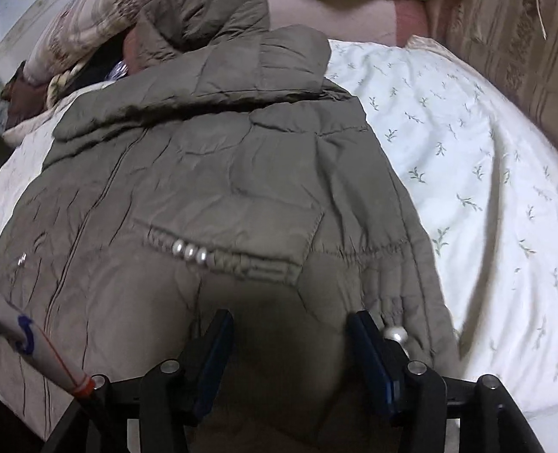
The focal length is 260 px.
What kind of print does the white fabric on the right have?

Small flowers and leafy sprigs

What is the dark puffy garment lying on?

It is lying on a white patterned cover that looks like bedding.

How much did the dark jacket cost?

The photo can't show what the jacket cost.

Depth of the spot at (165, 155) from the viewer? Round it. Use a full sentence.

From the viewpoint of this photo, the spot at (165, 155) is 23 cm away.

